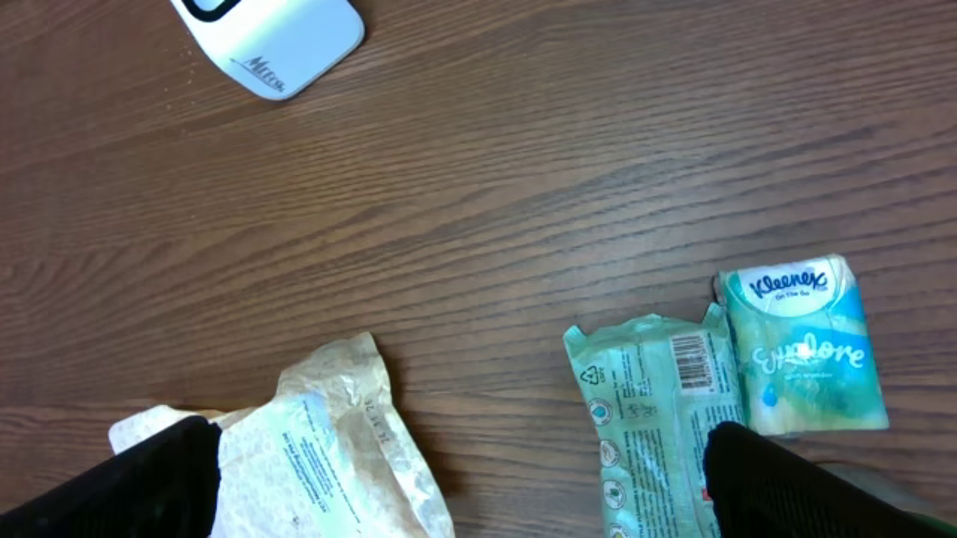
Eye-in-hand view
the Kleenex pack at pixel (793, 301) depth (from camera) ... 21 cm
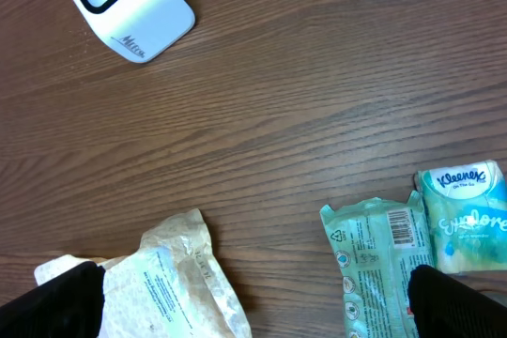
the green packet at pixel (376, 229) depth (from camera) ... 23 cm
